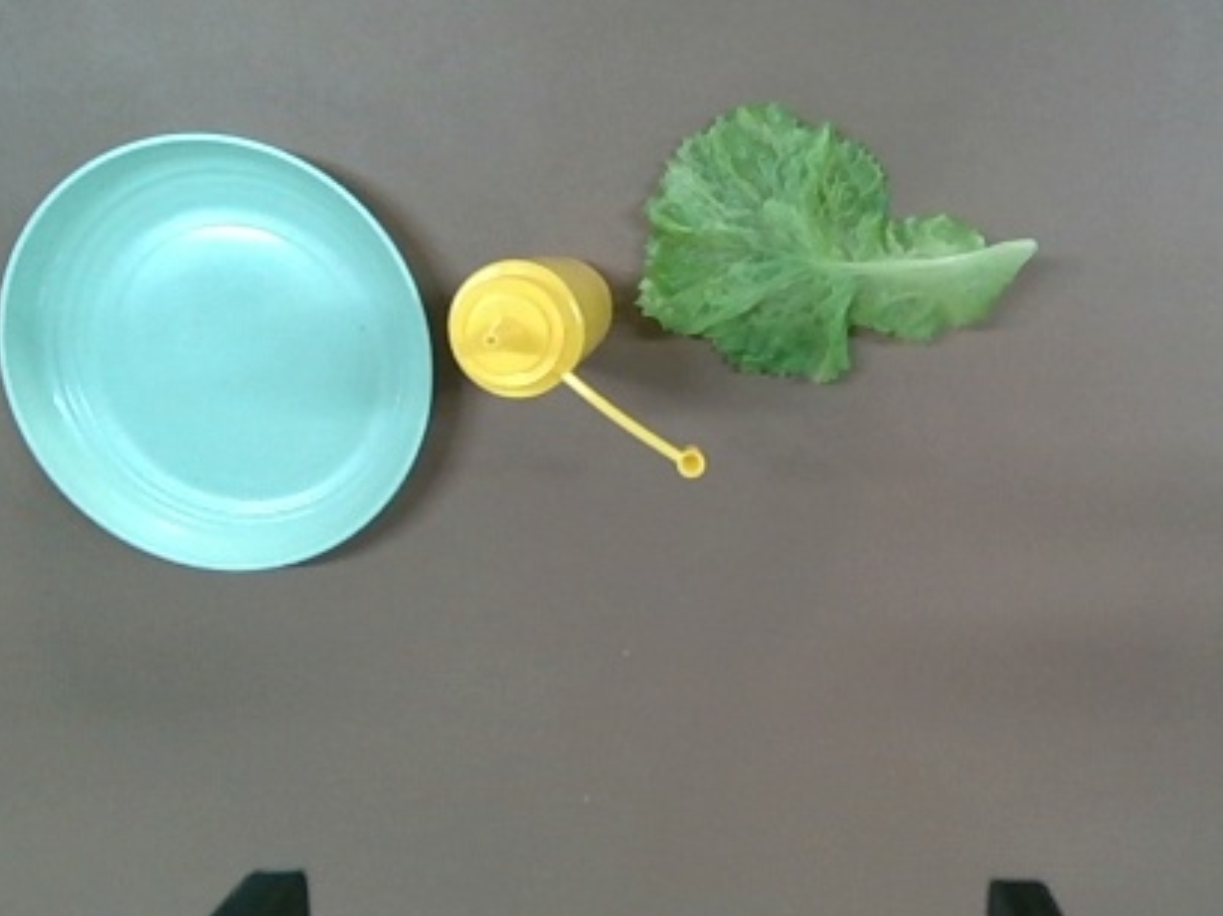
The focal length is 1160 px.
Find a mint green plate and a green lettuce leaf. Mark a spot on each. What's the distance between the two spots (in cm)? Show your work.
Mint green plate: pixel (219, 350), depth ~ 54.0 cm
Green lettuce leaf: pixel (800, 258), depth ~ 51.8 cm
Difference across the image ~ 27.5 cm
Depth difference = 54.0 - 51.8 = 2.2 cm
Straight-line distance = sqrt(difference across the image**2 + depth difference**2) = sqrt(27.5**2 + 2.2**2) = 27.6 cm
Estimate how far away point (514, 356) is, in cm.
39.4
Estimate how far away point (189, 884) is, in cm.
60.9
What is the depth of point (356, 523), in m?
0.54
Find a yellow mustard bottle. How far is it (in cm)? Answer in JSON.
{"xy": [526, 326], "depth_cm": 39.3}
